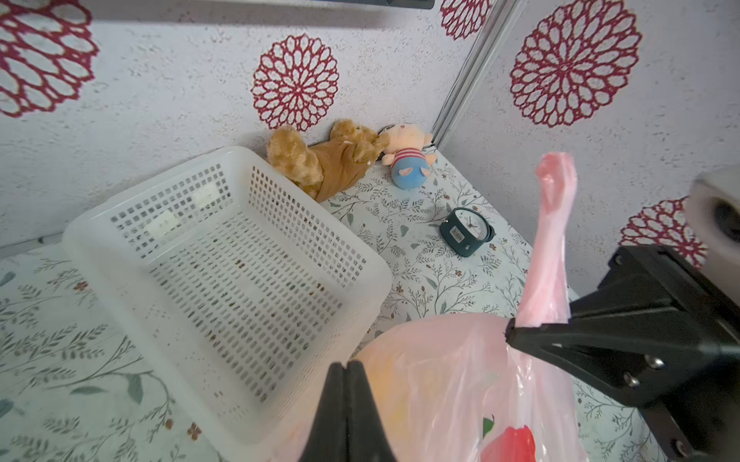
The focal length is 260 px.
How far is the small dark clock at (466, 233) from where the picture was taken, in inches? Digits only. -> 20.1
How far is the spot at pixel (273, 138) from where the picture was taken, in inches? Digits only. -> 15.0
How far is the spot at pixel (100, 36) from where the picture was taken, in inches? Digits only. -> 11.1
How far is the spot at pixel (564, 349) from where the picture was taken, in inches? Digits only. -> 6.0
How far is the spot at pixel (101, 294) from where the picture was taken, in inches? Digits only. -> 10.9
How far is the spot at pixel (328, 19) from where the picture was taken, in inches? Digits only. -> 15.9
